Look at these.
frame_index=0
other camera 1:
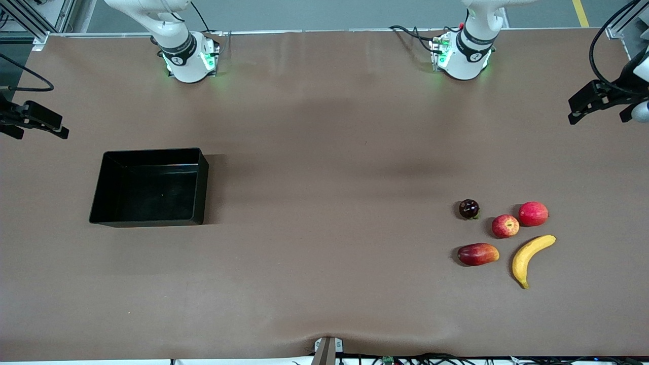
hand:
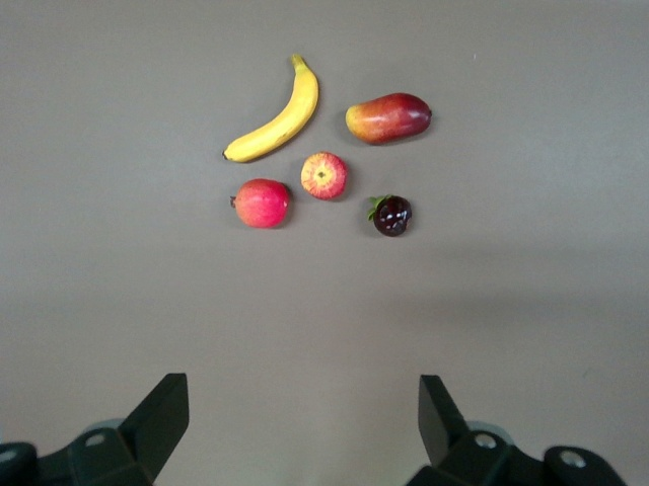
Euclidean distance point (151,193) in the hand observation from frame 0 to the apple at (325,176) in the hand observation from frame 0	0.304 meters
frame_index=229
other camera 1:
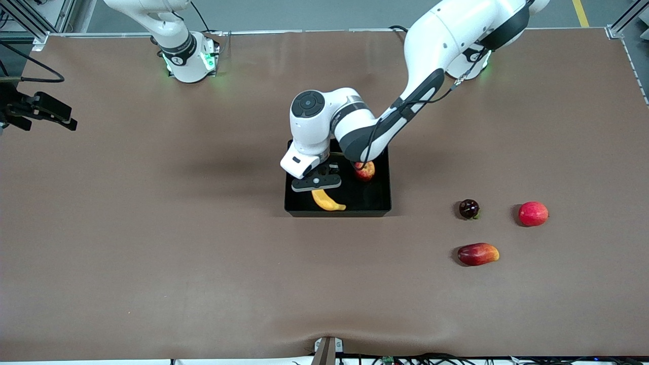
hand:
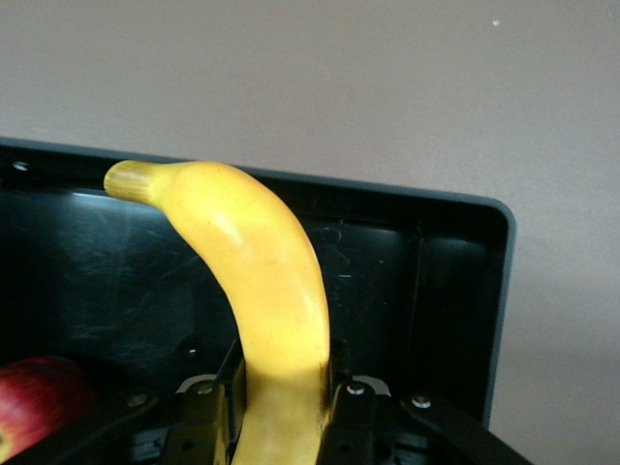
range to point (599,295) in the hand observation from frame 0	0.610 meters
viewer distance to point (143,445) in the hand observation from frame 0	0.116 meters
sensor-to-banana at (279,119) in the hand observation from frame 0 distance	0.588 meters
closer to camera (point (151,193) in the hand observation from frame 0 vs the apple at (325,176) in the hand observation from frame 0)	the apple at (325,176) in the hand observation from frame 0
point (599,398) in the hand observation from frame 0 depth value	0.630 meters
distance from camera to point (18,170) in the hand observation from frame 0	0.667 meters
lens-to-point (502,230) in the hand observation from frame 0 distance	0.612 meters
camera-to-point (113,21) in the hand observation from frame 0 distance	0.623 meters
